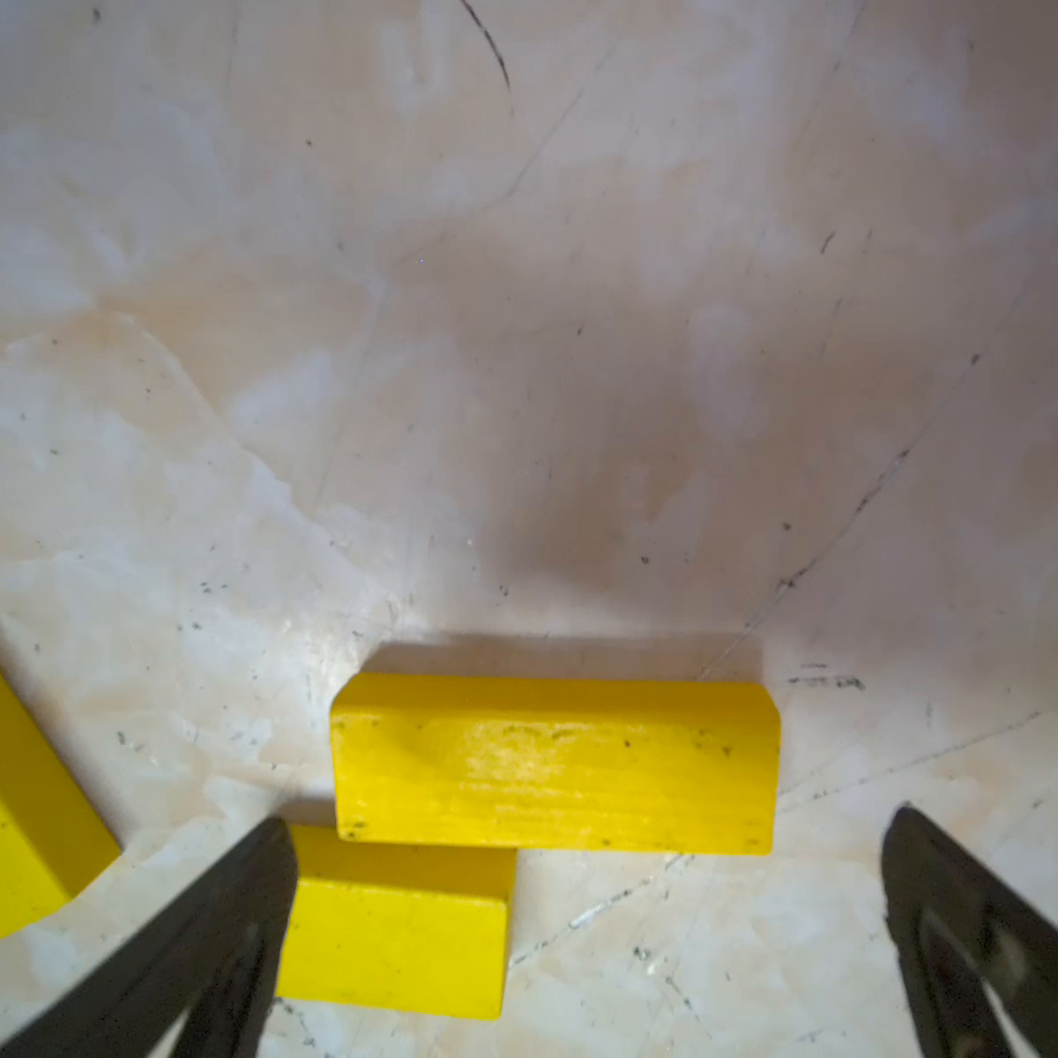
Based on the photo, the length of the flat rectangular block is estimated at 90 millimeters.
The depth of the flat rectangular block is 120 millimeters.
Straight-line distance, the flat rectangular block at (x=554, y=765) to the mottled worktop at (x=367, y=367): 85 millimeters.
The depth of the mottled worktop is 123 millimeters.
